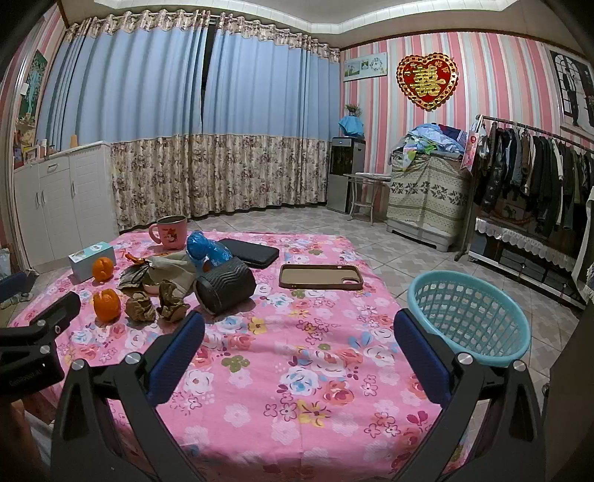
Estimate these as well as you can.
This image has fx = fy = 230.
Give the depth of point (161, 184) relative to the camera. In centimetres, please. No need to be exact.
I'd say 203 centimetres.
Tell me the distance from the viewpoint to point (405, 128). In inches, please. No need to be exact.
It's roughly 90 inches from the lens.
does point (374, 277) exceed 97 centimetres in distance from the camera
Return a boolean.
false
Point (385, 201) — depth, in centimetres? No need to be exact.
Estimated at 260 centimetres.
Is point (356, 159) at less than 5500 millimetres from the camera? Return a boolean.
true
